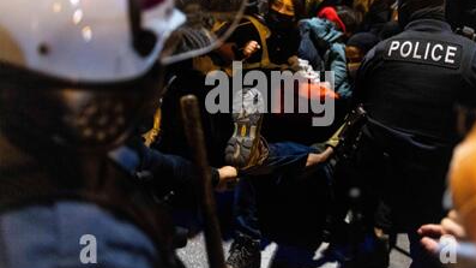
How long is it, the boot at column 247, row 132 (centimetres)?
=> 28.4 centimetres
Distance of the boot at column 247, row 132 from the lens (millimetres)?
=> 2592 millimetres
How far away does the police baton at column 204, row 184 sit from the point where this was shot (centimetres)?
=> 216.9 centimetres
